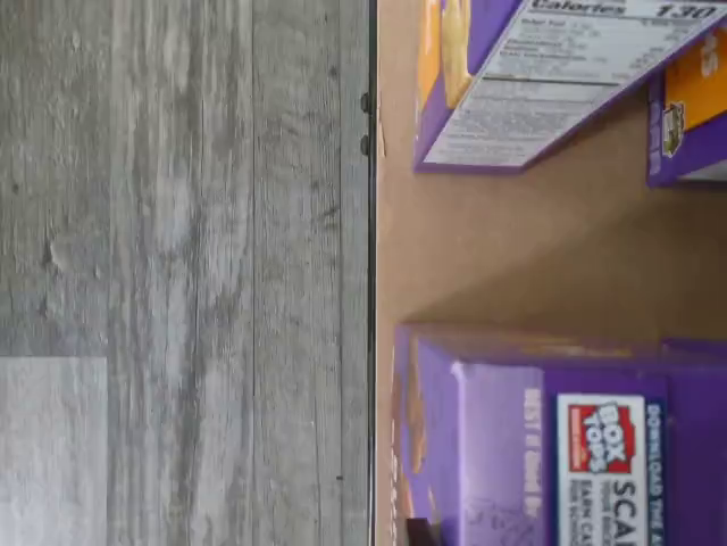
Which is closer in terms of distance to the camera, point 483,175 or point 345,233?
point 483,175

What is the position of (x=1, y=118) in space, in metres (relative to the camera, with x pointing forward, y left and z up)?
(0.364, 0.196, 0.088)

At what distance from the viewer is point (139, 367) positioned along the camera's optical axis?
0.364 meters

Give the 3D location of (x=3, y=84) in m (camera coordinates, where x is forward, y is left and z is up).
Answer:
(0.365, 0.196, 0.106)

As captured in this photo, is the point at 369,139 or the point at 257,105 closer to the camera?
the point at 369,139

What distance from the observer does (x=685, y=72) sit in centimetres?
27.4

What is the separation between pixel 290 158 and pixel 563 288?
0.162 meters

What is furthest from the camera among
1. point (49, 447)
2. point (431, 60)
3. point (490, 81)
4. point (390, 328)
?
point (49, 447)

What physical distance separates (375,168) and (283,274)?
0.091 m

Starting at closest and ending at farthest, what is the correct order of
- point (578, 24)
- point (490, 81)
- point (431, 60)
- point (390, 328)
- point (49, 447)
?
1. point (578, 24)
2. point (490, 81)
3. point (431, 60)
4. point (390, 328)
5. point (49, 447)

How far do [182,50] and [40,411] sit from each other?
20.5 cm

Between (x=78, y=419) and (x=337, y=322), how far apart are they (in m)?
0.144

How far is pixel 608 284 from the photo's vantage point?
0.310 meters

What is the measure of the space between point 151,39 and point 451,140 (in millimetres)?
208

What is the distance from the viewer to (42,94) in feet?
1.199

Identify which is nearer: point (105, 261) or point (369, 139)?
point (369, 139)

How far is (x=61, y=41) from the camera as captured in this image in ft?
1.203

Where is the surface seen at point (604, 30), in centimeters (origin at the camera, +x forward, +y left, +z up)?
(14.7, -4.9, 5.4)

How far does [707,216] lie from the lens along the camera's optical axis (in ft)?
1.020

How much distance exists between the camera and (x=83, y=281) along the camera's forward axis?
0.364 meters

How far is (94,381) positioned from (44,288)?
56 mm

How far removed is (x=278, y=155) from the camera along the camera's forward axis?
373 millimetres

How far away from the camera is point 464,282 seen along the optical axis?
0.307 meters
